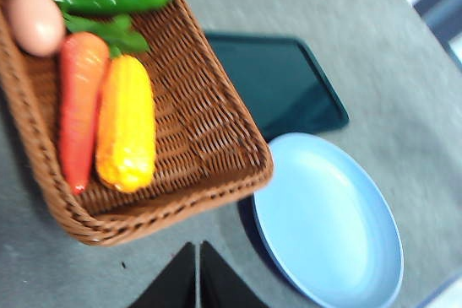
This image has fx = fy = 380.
For the fingertips to be even with the corn, the arm must advance 176 millimetres.
The distance separating the plate at (329, 235) from the fingertips is 338 millimetres.
Only counting the approach direction, the smooth orange-red vegetable at (84, 53) is forward of the fingertip plane by 222 millimetres.
